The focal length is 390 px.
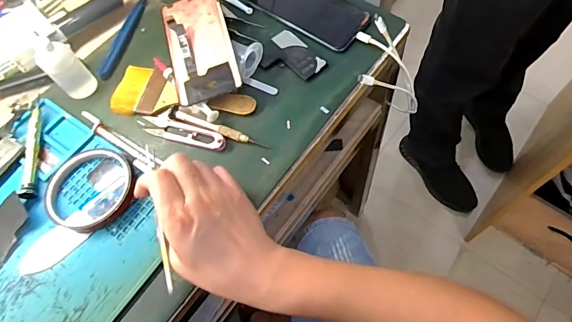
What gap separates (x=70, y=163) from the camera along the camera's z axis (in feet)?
1.402

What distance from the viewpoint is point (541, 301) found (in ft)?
3.235

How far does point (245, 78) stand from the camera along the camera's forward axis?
451 millimetres

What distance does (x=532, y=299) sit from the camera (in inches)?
39.07

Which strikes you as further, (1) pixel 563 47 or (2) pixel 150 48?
(1) pixel 563 47

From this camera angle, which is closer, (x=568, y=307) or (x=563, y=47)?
(x=568, y=307)

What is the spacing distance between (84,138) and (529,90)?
134.8cm

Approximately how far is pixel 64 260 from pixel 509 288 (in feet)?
3.433

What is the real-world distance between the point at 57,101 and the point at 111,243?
7.94 inches

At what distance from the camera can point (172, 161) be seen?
0.351m

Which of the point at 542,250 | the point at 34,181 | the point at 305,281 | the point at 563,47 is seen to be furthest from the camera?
the point at 563,47

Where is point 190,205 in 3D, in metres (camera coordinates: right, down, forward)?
(-0.077, 0.036, 0.326)

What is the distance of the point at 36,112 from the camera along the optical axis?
45.4cm

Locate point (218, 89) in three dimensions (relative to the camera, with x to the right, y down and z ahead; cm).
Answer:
(-7.2, -7.7, 42.7)

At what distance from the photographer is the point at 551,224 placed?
0.903 metres

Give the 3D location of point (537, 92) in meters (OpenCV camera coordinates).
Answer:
(0.852, -0.233, 1.248)

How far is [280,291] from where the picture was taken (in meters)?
0.323

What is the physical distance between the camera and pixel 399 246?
116.4 cm

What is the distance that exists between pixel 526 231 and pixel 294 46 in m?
0.841

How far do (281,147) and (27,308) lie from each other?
0.274m

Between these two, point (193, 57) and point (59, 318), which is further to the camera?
point (193, 57)

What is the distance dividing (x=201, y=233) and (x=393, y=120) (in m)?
1.027

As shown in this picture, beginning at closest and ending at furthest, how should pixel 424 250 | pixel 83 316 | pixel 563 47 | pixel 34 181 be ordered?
pixel 83 316 → pixel 34 181 → pixel 424 250 → pixel 563 47
